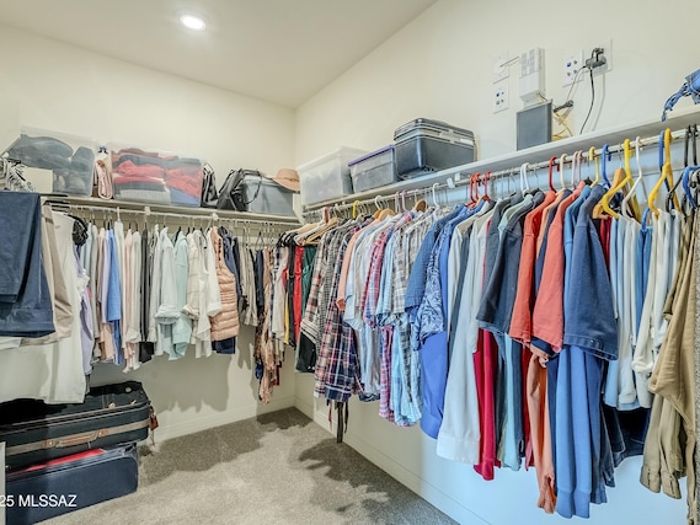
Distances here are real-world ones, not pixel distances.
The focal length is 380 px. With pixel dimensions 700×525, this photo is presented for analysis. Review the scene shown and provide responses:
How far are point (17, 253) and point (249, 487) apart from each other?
172cm

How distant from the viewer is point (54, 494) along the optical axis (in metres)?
1.99

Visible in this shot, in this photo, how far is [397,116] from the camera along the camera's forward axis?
7.72 ft

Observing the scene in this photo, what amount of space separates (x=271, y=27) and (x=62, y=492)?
2.79 m

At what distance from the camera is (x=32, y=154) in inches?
82.4

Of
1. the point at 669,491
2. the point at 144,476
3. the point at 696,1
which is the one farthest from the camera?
the point at 144,476

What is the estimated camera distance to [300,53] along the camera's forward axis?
2.60m

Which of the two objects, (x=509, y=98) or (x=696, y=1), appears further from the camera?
(x=509, y=98)

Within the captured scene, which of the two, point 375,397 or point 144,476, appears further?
point 144,476

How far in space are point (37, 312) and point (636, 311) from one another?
1.69 m

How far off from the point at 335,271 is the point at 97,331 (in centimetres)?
142

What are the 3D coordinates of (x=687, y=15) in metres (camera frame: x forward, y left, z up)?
(1.20, -1.09, 0.80)

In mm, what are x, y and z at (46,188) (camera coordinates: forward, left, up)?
(1950, 1506, 367)

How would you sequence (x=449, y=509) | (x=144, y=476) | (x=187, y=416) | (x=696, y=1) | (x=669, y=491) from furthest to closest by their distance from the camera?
(x=187, y=416) → (x=144, y=476) → (x=449, y=509) → (x=696, y=1) → (x=669, y=491)

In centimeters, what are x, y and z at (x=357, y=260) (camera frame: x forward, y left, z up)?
(172, -4, 1)

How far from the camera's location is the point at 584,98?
1462mm

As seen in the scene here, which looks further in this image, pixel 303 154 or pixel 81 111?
pixel 303 154

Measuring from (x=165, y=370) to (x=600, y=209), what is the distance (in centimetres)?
291

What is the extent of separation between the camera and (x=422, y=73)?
7.13 ft

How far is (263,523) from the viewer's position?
6.24ft

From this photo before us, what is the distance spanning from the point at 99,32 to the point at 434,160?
2236mm

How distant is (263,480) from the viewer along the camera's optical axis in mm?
2271

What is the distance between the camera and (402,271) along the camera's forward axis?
4.91ft
